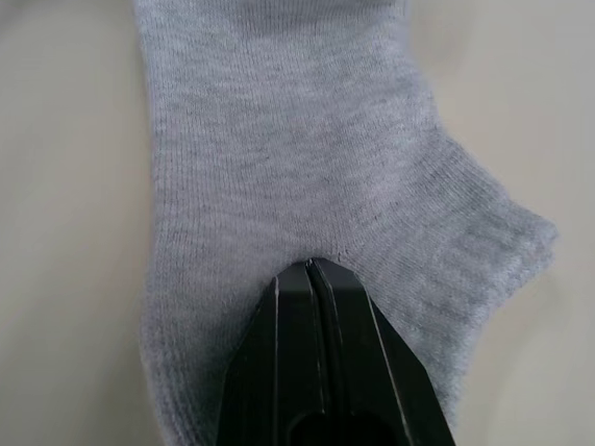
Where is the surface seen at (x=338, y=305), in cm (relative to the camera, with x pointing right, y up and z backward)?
(0.7, -1.4, -7.1)

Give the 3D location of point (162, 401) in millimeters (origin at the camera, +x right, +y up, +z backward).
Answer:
(-25, -32, -72)

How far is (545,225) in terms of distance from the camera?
0.084 metres

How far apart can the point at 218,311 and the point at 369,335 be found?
33 millimetres

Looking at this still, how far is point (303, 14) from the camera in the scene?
0.377 feet

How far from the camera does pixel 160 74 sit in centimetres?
10.7

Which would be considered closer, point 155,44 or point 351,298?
point 351,298

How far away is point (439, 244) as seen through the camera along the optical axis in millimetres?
92

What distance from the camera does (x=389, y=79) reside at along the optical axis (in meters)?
0.111

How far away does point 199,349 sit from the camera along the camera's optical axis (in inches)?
3.06

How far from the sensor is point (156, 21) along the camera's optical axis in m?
0.112

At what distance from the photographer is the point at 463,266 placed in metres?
0.087

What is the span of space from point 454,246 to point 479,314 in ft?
0.051

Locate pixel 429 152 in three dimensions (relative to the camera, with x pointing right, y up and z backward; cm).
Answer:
(3.3, 1.7, -10.1)

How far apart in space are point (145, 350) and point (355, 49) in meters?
0.094

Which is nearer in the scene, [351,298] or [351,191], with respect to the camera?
[351,298]

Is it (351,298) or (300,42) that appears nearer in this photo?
(351,298)

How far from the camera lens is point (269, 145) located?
10.5cm

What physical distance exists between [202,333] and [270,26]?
86 mm

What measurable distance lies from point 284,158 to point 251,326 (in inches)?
1.93
